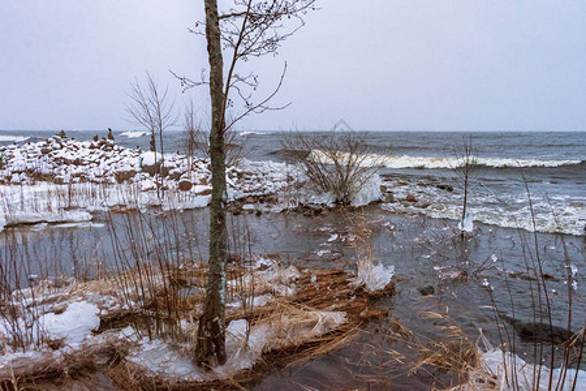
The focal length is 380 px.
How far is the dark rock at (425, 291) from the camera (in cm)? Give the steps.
Opposite edges: (418, 292), (435, 289)
True size ≈ 20.0 cm
Size in pixels = √((435 − 418)² + (292 − 289)²) = 17 px
Depth = focal length × true size / size in pixels = 380 × 20.0 / 17 = 447.1 cm
